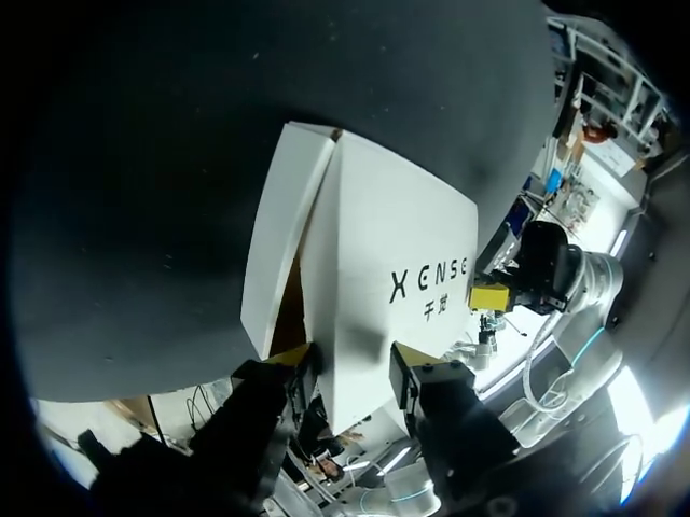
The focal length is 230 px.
- camera-to-surface at (x=463, y=224) distance: 18.8 cm
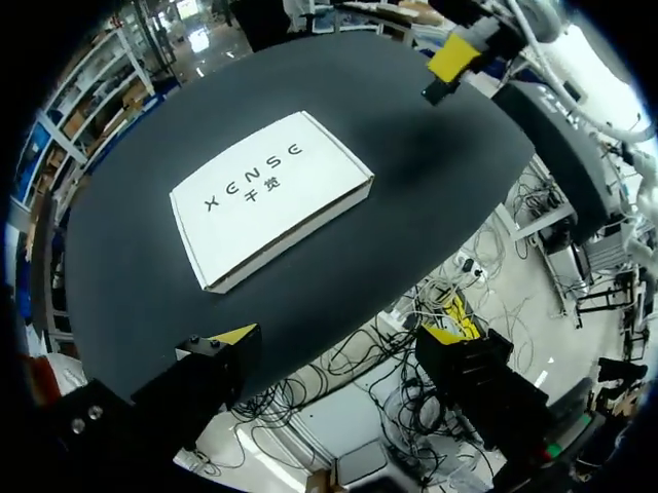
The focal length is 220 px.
- camera-to-box at (x=272, y=195) distance: 19.8 cm
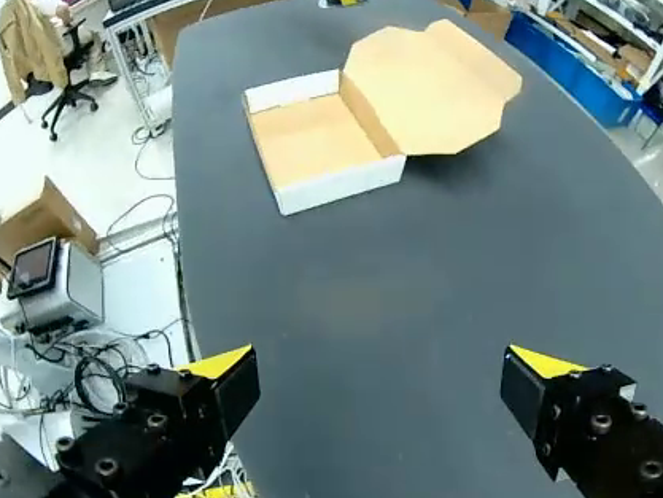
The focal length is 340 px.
- camera-to-box at (x=325, y=142) distance: 41.4 cm
